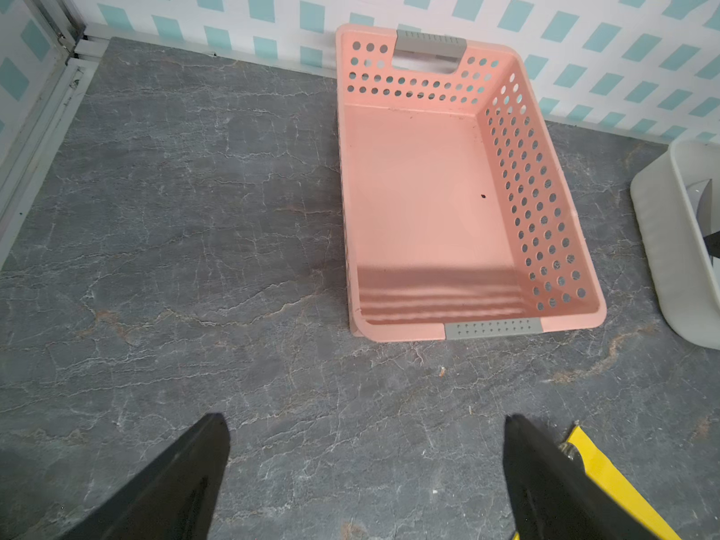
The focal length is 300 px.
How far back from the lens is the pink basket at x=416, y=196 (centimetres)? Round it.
34 cm
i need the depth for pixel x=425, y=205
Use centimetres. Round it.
34 cm
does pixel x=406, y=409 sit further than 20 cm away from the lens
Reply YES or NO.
YES
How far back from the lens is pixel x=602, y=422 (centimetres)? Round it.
30 cm
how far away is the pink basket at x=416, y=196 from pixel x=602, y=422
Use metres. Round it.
0.29 m
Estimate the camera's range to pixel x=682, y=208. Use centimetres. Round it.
33 cm
